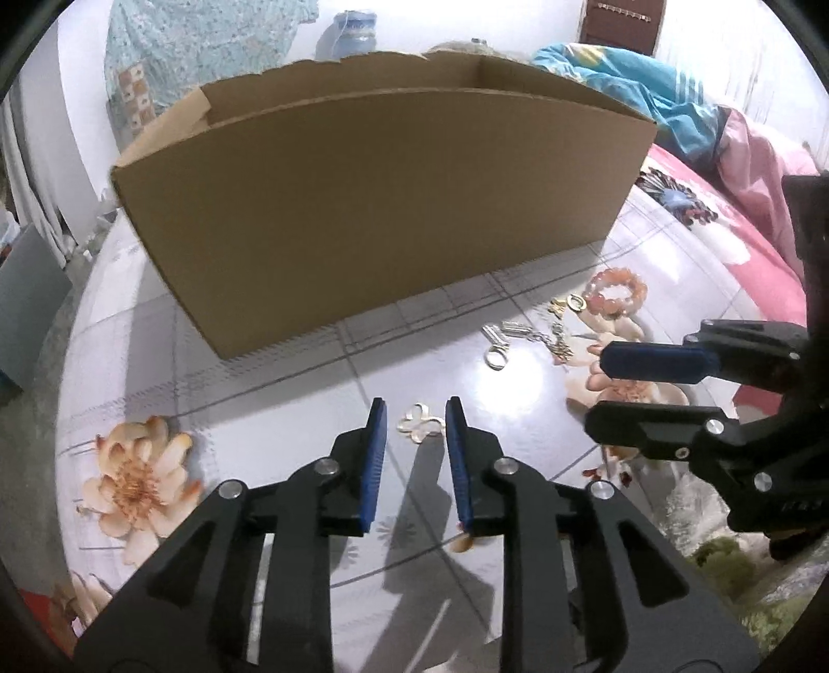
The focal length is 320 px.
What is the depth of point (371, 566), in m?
0.10
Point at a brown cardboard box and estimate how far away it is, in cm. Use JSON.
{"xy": [300, 197], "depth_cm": 9.9}
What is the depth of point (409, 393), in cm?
14.5
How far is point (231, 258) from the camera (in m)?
0.10
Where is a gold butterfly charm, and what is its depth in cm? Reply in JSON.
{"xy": [415, 424], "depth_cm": 13.6}
